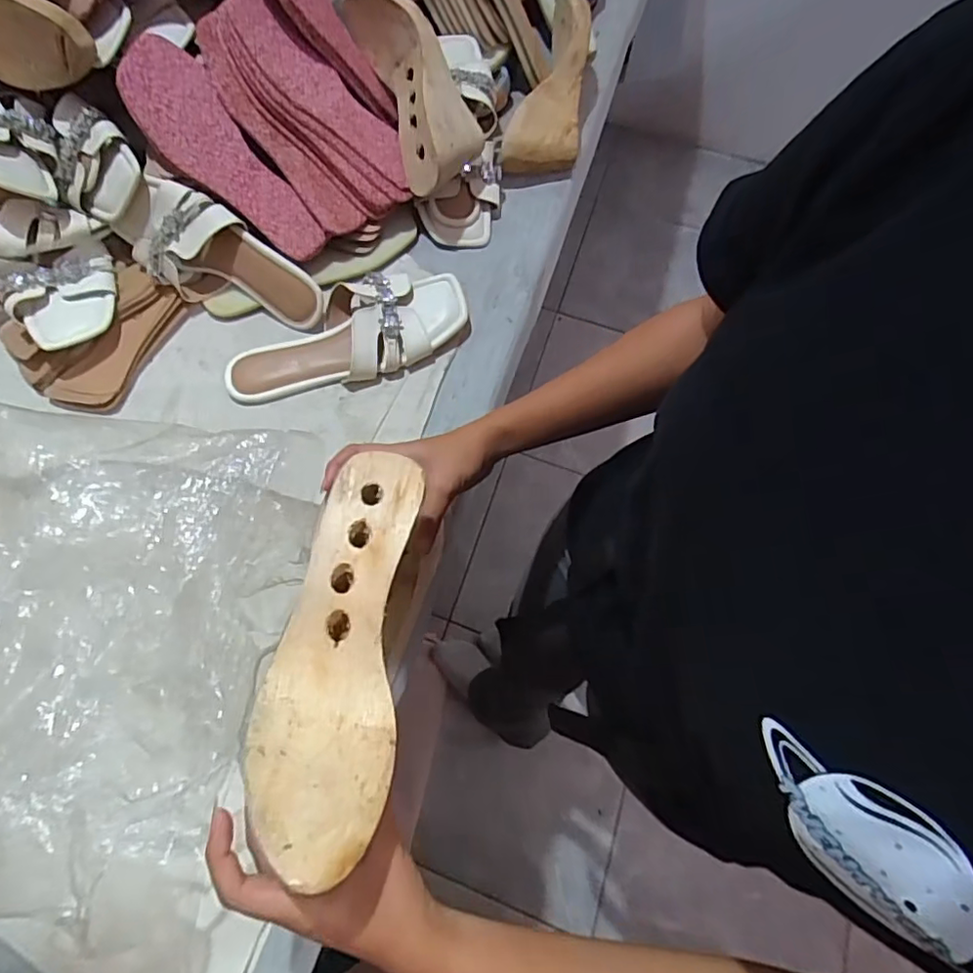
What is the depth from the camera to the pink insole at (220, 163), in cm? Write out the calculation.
Opposite edges: (136, 39), (299, 263)
True size across the view ≈ 27.5 cm
Apparent size = √((299 - 136)² + (263 - 39)²) = 277 px
Focal length ≈ 590 px
Distance from the camera = focal length · true size / apparent size = 590 · 27.5 / 277 = 58.6 cm
